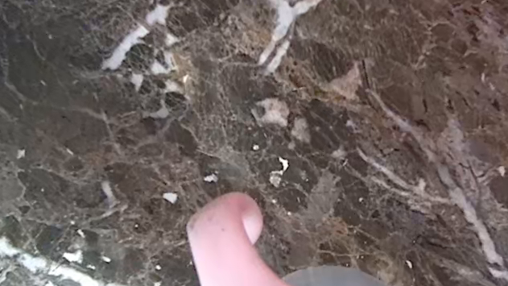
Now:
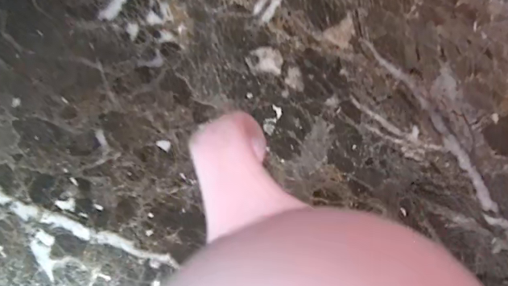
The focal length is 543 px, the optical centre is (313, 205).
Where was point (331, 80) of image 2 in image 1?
[337, 132]
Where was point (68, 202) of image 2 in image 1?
[76, 254]
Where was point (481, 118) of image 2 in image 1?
[488, 171]
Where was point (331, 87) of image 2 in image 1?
[337, 139]
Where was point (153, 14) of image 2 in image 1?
[157, 63]
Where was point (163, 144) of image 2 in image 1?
[169, 196]
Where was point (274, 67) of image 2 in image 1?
[280, 118]
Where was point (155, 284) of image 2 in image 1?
out of view
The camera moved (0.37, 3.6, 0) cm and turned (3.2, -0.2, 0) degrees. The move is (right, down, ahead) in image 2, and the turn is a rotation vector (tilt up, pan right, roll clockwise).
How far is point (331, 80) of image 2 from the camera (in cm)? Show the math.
Same point in image 1: (337, 132)
Lens distortion: small, but non-square pixels can throw off triangulation
Depth ≈ 24.7 cm
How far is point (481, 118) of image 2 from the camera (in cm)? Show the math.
Same point in image 1: (488, 171)
Lens distortion: small, but non-square pixels can throw off triangulation
Depth ≈ 24.5 cm
